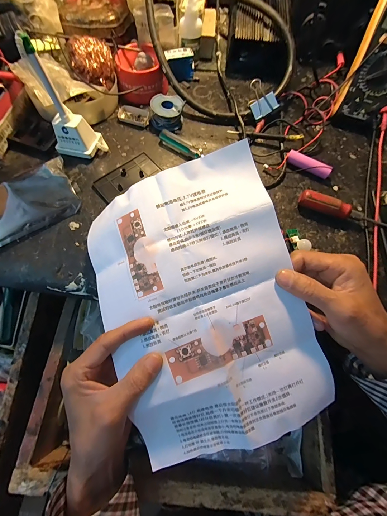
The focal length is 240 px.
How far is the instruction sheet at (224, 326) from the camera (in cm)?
25.5
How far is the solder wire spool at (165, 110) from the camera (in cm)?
38.7
